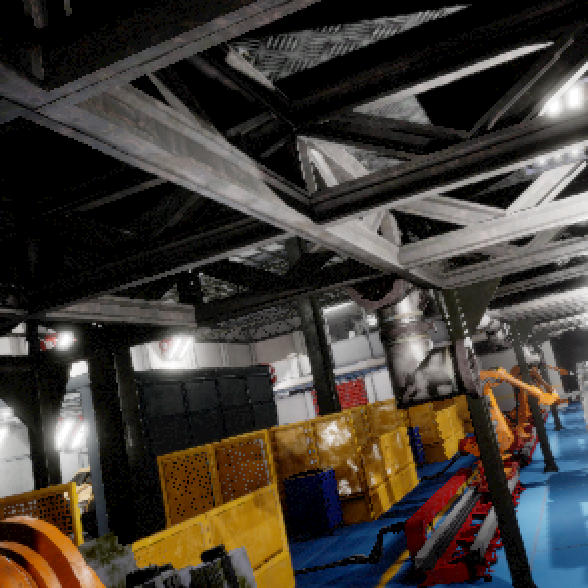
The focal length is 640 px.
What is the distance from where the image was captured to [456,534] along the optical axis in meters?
9.50

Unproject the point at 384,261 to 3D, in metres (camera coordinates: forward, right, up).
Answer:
(5.00, 0.73, 0.26)

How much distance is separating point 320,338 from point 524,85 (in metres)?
12.8

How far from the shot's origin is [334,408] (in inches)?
613

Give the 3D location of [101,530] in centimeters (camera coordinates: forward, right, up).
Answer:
(1603, -447, -557)

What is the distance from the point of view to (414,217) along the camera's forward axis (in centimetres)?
676

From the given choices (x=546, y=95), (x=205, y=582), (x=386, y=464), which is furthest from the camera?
(x=386, y=464)

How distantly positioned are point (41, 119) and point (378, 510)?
13000 mm

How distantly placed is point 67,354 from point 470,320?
4334 mm

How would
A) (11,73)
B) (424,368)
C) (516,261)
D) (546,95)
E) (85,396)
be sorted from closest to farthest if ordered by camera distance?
(11,73) → (546,95) → (424,368) → (516,261) → (85,396)

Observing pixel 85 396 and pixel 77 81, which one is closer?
pixel 77 81

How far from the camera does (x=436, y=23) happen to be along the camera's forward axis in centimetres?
326

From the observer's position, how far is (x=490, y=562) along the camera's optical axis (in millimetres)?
8275

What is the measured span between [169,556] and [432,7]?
252 inches

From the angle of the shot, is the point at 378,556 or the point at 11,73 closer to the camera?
the point at 11,73

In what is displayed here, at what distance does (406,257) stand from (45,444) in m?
4.03

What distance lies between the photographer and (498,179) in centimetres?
619

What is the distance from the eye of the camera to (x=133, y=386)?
9.03m

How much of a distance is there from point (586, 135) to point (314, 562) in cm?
947

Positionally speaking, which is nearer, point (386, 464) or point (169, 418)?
point (386, 464)

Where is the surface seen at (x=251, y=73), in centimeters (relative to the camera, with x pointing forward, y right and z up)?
(336, -21, 117)

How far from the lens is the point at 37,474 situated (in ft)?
21.9

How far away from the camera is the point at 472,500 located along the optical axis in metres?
11.2
